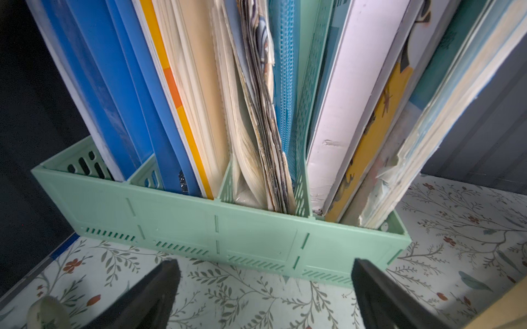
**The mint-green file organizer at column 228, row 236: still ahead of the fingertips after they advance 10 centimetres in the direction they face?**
no

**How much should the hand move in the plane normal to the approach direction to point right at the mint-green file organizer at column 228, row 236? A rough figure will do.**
Move the gripper 3 centimetres to the left and 5 centimetres down.

